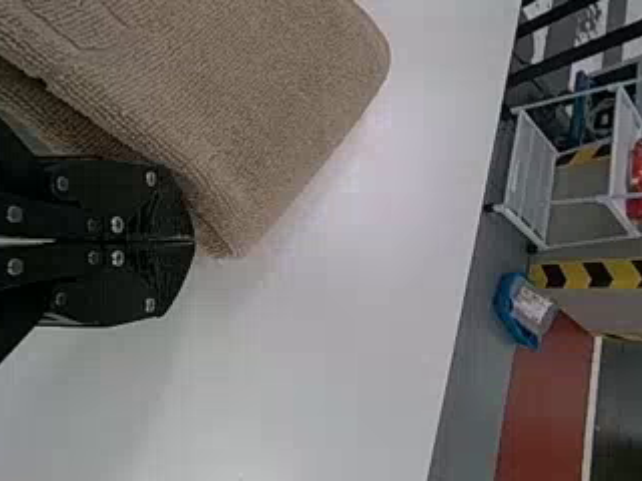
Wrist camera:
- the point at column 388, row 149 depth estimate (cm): 33.9
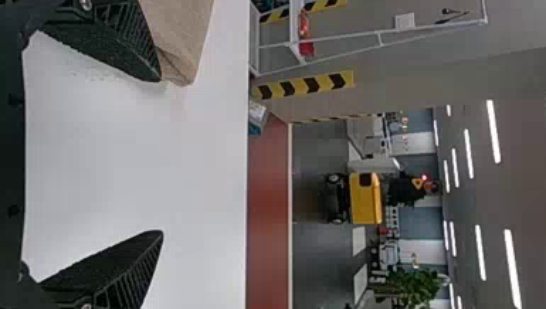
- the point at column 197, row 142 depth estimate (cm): 45.6
